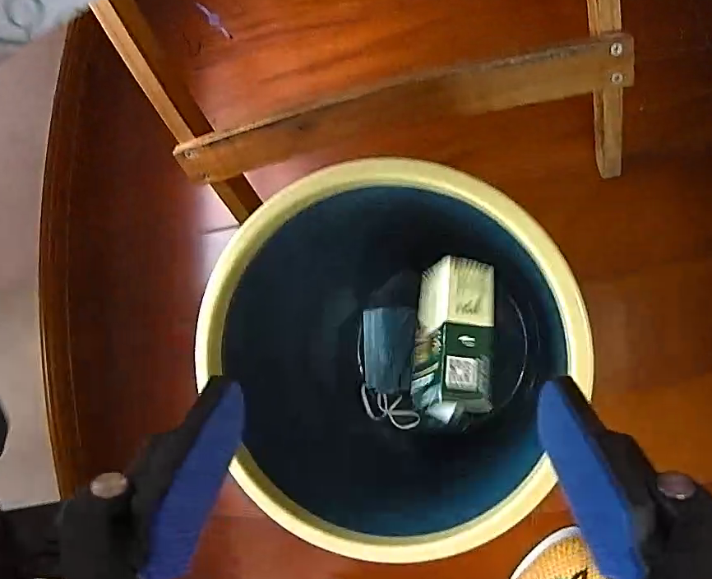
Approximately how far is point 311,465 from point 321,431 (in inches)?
2.08

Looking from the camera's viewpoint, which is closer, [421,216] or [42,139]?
[421,216]

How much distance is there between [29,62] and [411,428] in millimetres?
734

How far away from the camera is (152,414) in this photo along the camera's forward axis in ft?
2.093

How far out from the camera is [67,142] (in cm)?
67.2

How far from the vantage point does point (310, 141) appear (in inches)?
16.64

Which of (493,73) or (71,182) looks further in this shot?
(71,182)

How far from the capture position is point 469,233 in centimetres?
33.3

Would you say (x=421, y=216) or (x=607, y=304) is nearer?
(x=421, y=216)

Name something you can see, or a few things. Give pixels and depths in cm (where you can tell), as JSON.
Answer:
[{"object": "mask", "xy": [389, 354]}, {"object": "bin", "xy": [224, 290], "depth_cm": 31.8}]

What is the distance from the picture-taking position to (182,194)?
64.6 centimetres

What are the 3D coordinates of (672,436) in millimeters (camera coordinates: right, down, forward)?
(321, 159, 426)

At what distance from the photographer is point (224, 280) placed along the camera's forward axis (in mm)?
315

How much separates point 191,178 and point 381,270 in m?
0.202

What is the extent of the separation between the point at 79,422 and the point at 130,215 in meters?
0.328

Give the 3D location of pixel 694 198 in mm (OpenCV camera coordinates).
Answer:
(353, -89, 432)

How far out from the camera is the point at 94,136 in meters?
0.717

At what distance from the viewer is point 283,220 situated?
316 millimetres
